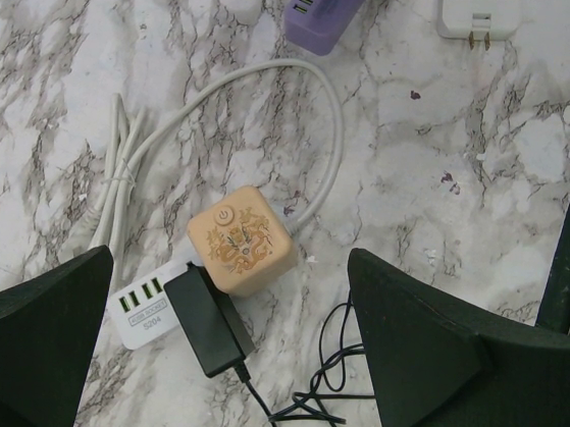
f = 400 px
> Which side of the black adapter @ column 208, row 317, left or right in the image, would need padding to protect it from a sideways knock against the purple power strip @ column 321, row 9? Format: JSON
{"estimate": "right"}
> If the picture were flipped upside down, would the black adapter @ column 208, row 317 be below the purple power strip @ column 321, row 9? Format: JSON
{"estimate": "no"}
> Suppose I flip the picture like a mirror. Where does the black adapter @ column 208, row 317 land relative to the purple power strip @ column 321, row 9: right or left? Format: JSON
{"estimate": "right"}
